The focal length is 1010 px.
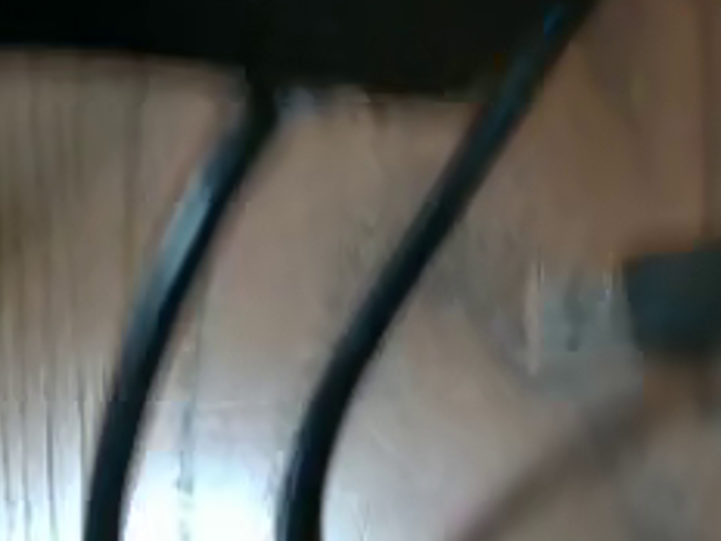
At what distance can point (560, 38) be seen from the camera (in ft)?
0.53

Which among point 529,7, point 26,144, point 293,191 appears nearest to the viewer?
point 529,7

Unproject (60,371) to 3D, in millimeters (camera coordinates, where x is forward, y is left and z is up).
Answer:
(183, 56, -19)

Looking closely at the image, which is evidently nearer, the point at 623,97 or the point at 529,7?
the point at 529,7

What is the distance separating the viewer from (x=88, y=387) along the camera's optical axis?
180mm

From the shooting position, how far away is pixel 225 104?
0.18 metres

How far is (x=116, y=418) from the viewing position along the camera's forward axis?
0.18 metres

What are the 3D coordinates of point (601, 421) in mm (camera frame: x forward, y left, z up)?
(149, -32, -21)

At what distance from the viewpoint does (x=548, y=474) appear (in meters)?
0.15

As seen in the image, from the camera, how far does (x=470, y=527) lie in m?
0.15

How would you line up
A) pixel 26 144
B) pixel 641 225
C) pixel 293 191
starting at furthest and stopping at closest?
pixel 26 144
pixel 293 191
pixel 641 225

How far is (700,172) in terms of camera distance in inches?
5.95

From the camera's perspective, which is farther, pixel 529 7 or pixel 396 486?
pixel 396 486

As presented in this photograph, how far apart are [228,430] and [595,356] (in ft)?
0.19

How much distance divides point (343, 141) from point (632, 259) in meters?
0.05

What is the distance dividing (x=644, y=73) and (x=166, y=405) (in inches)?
3.55

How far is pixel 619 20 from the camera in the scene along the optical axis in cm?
15.9

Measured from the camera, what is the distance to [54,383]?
0.600 feet

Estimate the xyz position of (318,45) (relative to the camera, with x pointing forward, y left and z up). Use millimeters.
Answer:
(65, 3, 14)

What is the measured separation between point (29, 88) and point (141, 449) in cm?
7.8

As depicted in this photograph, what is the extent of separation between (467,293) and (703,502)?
1.68 inches

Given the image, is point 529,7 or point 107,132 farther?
point 107,132

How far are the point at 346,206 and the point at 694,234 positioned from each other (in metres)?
0.05
